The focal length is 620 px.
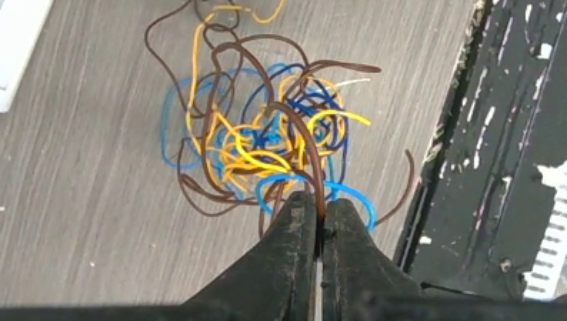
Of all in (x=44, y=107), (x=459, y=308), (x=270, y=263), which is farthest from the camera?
(x=44, y=107)

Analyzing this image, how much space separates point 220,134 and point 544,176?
0.262 m

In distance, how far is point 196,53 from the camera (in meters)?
0.449

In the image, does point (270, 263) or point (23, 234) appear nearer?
point (270, 263)

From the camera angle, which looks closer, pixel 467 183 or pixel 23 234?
pixel 23 234

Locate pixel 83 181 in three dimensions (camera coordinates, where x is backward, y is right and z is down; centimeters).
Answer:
(-45.4, -14.2, 1.5)

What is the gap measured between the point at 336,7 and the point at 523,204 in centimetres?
21.9

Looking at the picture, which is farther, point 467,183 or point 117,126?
point 467,183

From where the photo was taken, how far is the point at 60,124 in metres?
0.447

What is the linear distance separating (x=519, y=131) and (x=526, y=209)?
0.063 metres

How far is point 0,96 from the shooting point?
405 millimetres

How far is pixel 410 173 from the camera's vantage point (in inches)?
18.86

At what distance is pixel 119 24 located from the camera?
1.445 feet

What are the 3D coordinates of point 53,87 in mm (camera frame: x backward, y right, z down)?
(-442, -160, -52)

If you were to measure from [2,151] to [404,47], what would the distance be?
0.988 feet

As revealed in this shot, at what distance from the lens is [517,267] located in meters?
0.497

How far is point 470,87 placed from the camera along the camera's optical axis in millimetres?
475

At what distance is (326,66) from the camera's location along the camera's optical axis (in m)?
0.460

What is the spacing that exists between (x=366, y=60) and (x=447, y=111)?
78 millimetres

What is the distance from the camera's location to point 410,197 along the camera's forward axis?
484 mm

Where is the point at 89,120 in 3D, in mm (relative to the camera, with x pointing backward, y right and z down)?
(-448, -137, -29)

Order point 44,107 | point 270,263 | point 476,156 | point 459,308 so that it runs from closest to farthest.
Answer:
point 459,308
point 270,263
point 44,107
point 476,156

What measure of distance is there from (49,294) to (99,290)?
0.035 metres
